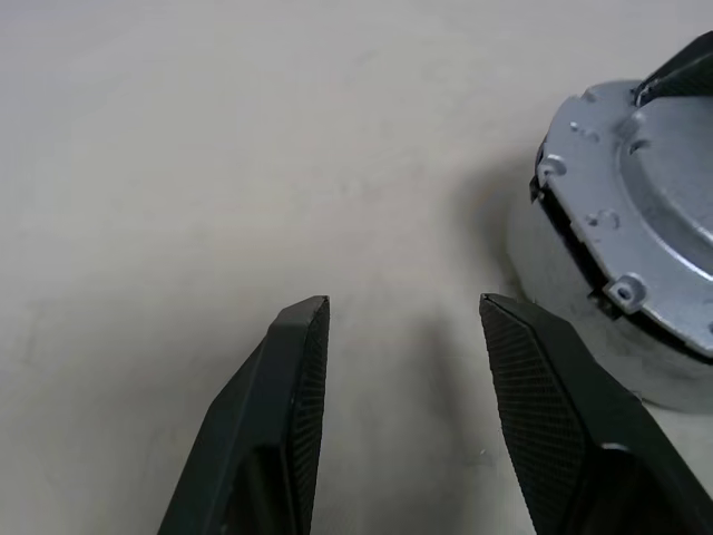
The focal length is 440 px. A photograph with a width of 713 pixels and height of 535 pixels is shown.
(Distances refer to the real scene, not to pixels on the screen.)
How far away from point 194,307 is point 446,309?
7.7cm

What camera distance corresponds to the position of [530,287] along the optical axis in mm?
125

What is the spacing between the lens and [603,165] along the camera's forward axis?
114 millimetres

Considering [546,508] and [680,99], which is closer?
[546,508]

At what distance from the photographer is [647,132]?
113 mm

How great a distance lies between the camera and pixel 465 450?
0.361 feet

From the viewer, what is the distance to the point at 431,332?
5.11 inches

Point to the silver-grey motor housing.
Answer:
[579,323]

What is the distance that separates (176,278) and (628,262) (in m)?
0.125

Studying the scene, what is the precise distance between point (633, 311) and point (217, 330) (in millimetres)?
107

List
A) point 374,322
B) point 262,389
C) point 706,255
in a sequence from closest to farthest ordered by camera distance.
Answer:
point 262,389, point 706,255, point 374,322

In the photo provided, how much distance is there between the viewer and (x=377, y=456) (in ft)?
0.353

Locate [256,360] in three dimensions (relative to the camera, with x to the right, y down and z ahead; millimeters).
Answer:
(-16, 15, 72)

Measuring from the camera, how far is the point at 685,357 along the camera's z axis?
0.093 metres

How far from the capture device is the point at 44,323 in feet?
0.421

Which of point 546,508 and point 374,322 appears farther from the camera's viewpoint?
point 374,322

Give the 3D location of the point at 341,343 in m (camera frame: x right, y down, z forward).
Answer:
(-0.004, 0.021, 0.127)

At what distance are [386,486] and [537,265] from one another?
0.070 meters
